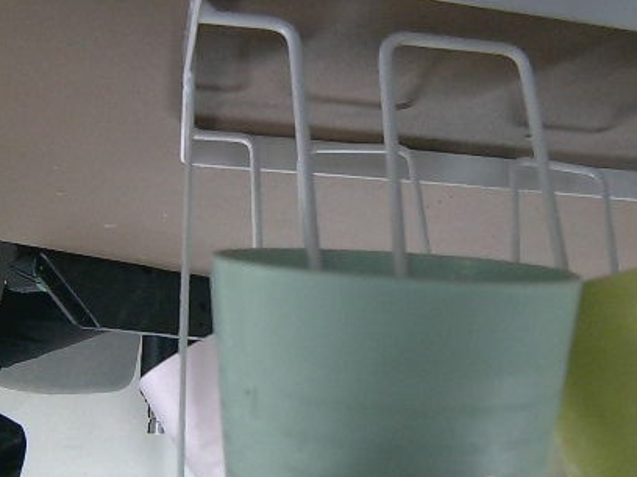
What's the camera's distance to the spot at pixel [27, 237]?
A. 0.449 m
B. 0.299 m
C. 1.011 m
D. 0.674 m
A. 0.449 m
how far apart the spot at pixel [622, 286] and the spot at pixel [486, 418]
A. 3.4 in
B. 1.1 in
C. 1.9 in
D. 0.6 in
C. 1.9 in
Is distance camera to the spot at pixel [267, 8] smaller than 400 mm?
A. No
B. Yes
B. Yes
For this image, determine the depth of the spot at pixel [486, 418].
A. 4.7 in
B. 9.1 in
A. 4.7 in
